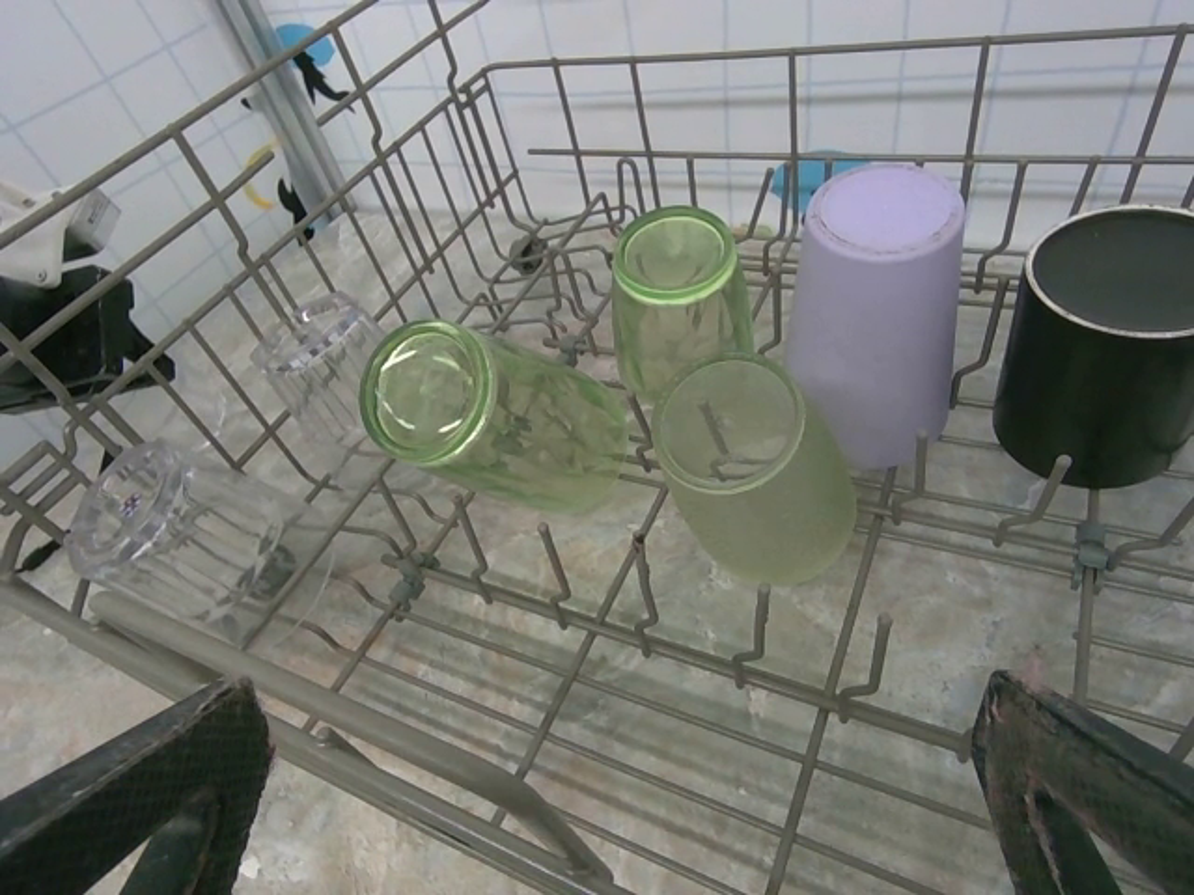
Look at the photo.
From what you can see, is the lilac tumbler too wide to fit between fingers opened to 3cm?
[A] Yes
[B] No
A
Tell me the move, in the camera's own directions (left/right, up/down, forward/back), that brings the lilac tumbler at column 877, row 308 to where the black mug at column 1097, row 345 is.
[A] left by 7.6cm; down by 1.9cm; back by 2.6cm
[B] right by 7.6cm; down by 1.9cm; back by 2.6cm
B
